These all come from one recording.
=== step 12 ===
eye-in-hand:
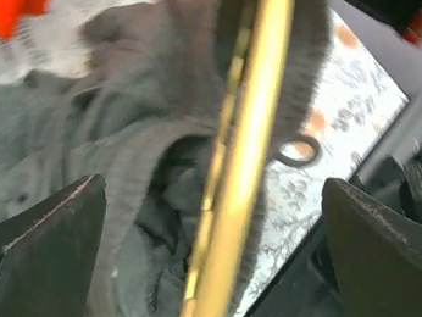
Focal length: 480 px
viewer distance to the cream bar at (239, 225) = 6.6 in
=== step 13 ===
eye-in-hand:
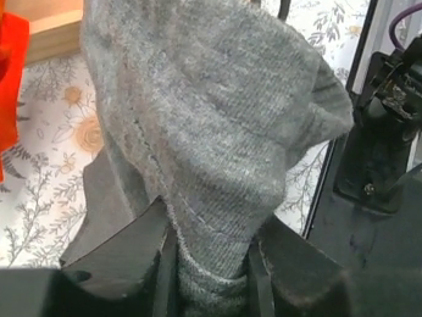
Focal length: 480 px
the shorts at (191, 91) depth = 3.6 in
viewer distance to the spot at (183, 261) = 3.8 in
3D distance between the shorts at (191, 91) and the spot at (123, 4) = 1.0 in
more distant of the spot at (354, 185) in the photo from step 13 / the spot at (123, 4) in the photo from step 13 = the spot at (354, 185) in the photo from step 13
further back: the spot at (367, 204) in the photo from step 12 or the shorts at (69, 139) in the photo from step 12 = the shorts at (69, 139) in the photo from step 12
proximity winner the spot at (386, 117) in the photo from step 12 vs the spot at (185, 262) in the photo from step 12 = the spot at (185, 262) in the photo from step 12
